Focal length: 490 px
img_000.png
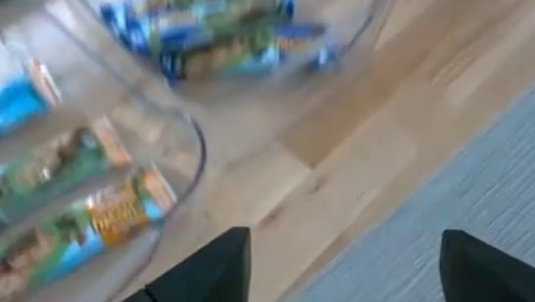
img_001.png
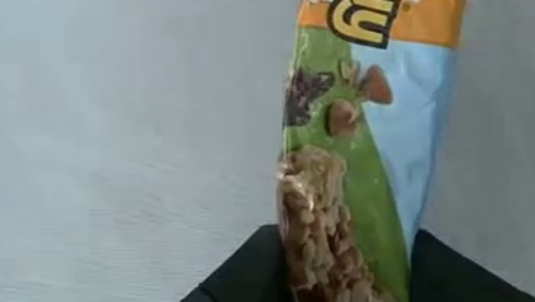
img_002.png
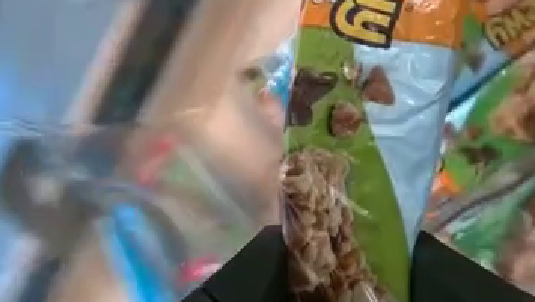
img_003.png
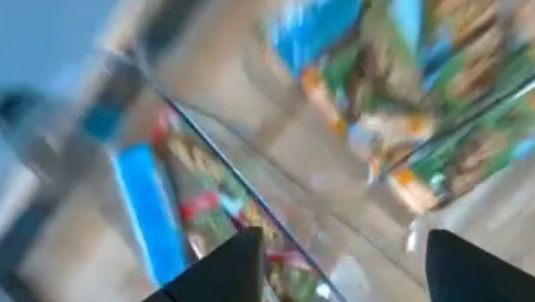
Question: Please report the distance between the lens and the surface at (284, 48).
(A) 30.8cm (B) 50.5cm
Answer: (A) 30.8cm

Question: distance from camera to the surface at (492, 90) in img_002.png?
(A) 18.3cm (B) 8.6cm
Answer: (A) 18.3cm

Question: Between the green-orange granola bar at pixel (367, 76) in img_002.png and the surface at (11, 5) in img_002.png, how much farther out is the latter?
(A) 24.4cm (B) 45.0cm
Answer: (A) 24.4cm

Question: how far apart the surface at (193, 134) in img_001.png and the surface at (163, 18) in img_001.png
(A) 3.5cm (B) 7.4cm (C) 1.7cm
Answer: (A) 3.5cm

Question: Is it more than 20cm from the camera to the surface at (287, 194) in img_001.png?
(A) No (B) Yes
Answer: (A) No

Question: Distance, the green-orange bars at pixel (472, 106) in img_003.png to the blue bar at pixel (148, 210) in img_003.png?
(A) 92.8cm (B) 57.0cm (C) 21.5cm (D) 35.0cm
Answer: (C) 21.5cm

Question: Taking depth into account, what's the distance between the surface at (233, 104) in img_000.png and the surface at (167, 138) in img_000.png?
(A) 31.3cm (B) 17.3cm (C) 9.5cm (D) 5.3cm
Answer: (D) 5.3cm

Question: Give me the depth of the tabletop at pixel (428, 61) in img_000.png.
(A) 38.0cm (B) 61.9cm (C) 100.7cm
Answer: (A) 38.0cm

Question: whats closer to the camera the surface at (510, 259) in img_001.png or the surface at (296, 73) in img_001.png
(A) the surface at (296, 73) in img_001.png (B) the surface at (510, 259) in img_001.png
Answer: (A) the surface at (296, 73) in img_001.png

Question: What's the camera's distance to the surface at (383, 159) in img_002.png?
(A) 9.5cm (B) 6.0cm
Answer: (A) 9.5cm

